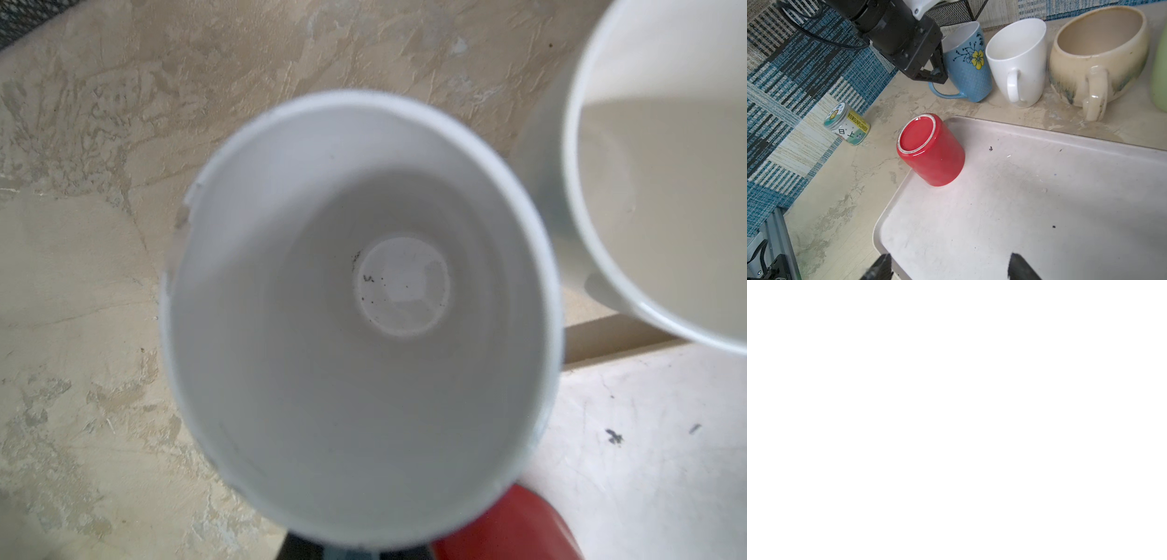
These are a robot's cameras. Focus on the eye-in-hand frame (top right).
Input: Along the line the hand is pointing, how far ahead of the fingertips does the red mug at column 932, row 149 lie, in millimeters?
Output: 186
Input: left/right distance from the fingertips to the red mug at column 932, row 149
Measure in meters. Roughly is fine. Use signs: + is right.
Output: -0.03
